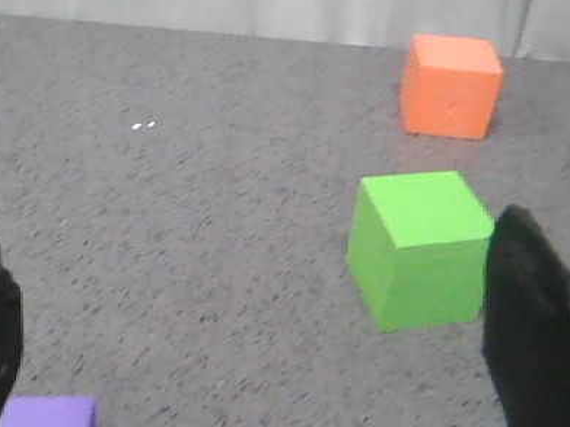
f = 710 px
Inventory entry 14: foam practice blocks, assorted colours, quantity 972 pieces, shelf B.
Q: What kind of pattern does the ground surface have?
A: Dark speckles
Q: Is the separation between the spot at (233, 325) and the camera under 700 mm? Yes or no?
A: yes
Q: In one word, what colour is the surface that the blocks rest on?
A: Grey
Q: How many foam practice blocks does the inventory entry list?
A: 972 pieces
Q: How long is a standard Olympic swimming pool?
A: 50 metres
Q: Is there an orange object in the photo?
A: Yes, there is an orange cube near the top right.
